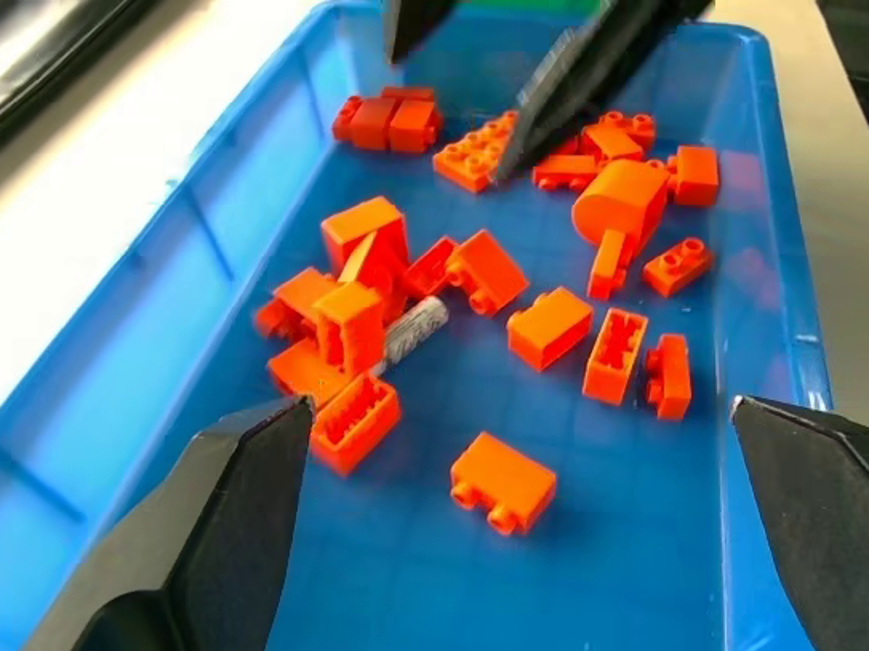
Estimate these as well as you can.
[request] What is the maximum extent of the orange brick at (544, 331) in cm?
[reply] 3.3 cm
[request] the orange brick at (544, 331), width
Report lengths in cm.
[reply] 2.3 cm
